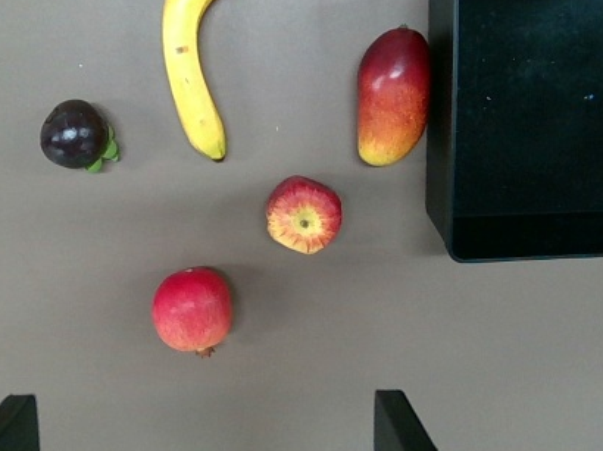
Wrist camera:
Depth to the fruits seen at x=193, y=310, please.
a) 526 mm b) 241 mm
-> a)
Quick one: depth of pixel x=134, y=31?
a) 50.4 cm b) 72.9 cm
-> a)
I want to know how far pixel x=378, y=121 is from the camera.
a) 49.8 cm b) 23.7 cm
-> a)
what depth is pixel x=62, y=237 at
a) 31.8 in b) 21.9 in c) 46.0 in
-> b)
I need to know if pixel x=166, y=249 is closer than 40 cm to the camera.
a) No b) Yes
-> a)
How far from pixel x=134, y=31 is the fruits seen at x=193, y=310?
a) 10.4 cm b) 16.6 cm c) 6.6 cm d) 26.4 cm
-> d)
